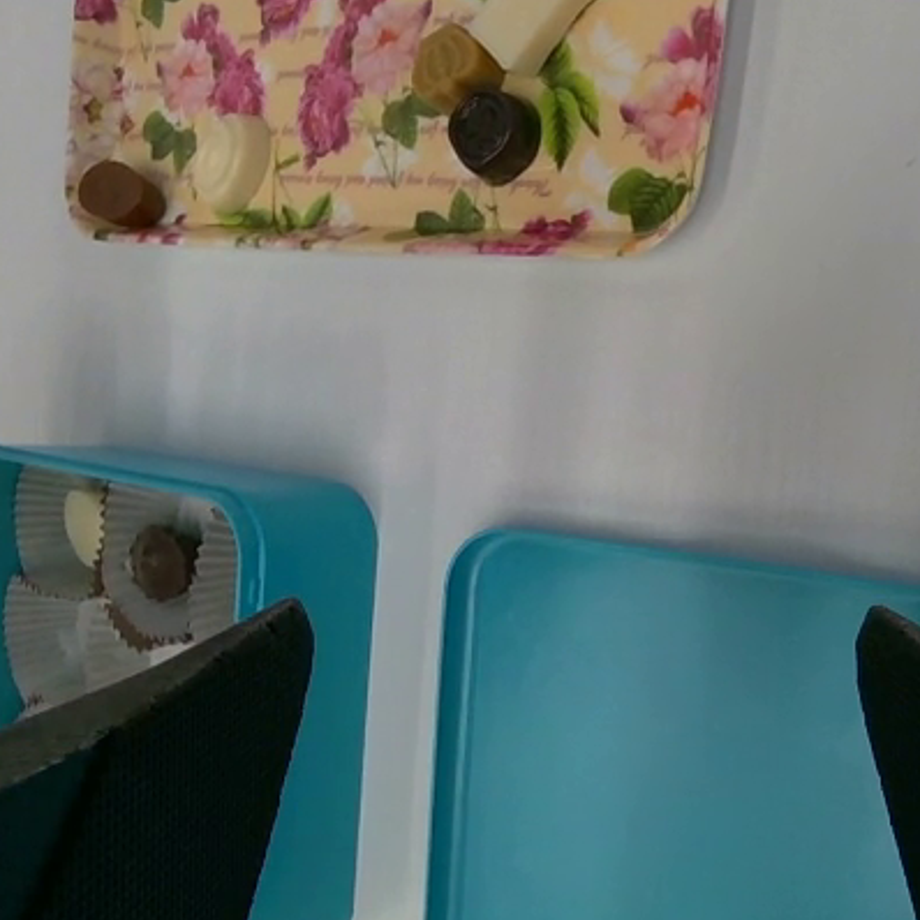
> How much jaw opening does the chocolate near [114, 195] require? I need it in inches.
0.9 in
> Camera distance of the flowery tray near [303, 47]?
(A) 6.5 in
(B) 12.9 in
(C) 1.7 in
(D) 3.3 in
B
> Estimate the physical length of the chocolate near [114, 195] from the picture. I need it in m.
0.036 m
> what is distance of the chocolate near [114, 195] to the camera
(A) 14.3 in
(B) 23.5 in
A
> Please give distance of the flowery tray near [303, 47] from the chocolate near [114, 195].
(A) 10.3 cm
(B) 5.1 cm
A
